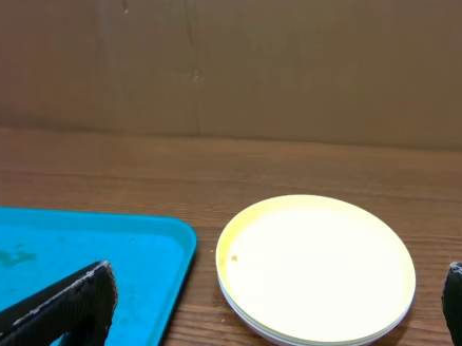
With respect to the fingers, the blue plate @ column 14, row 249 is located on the left.
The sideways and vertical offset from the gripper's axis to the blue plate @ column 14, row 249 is 27.7 cm to the left and 16.6 cm down.
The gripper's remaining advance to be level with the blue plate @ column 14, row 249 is 20.8 cm.
